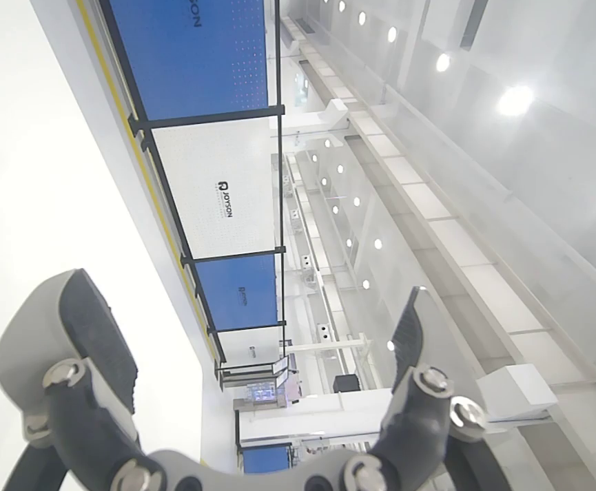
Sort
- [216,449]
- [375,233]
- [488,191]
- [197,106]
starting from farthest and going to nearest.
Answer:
[375,233], [488,191], [216,449], [197,106]

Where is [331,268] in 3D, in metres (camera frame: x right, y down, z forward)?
(0.736, 0.537, 7.182)

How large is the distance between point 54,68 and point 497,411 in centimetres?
419.2

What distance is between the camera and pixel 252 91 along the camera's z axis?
85.32 inches

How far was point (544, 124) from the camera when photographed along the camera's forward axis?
133.57 inches

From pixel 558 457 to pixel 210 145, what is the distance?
4.336 metres

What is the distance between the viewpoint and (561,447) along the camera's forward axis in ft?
10.466

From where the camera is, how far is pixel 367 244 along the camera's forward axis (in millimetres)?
6326

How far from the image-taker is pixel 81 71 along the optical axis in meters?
1.538

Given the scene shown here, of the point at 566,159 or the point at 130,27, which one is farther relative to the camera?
the point at 566,159

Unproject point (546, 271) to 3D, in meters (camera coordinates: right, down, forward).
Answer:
(2.473, 0.278, 3.492)

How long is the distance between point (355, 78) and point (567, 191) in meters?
4.385

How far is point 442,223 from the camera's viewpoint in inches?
174.79

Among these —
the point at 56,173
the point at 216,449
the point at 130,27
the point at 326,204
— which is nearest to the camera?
the point at 56,173

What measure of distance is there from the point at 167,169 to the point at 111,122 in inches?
17.55

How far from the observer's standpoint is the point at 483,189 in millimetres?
4136

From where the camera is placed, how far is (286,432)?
4360mm

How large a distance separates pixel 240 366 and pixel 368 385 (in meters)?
2.748

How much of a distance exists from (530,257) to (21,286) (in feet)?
14.195

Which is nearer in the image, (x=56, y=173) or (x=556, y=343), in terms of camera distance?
(x=56, y=173)

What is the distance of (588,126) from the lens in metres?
3.046

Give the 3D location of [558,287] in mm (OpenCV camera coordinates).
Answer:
(2526, 425, 3389)

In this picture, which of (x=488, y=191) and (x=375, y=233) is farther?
(x=375, y=233)
